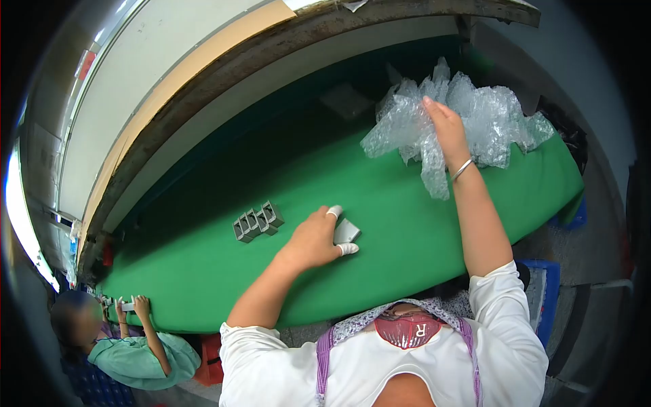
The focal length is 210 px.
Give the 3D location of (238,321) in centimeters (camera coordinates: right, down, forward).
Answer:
(-15.9, 19.9, 32.0)

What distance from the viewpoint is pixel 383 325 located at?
0.243 metres

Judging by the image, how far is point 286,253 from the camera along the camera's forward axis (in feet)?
1.065

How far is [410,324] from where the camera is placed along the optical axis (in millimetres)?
234

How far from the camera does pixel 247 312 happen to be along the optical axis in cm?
31.7

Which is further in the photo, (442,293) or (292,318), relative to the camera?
(442,293)

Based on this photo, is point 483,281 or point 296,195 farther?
point 296,195

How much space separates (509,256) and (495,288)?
0.073 meters

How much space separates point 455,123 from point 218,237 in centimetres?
63.7

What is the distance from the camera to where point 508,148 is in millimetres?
266

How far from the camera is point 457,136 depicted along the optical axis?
24.3cm

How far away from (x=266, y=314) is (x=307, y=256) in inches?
5.23

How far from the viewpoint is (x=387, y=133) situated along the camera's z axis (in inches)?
11.35

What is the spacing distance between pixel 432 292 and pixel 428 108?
425mm

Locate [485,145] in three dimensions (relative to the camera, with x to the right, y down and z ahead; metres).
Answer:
(0.317, -0.133, 0.305)

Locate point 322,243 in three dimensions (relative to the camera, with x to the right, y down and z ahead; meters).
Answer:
(-0.004, 0.049, 0.336)

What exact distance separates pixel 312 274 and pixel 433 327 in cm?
25.0

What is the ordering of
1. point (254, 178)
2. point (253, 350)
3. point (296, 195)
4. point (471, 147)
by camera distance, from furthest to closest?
point (254, 178)
point (296, 195)
point (471, 147)
point (253, 350)

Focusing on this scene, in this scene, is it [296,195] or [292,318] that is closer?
[292,318]

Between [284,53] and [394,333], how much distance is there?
15.78 inches

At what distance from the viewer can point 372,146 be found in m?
0.322

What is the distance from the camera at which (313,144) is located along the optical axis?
51.7 cm

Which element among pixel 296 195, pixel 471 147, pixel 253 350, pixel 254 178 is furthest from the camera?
pixel 254 178
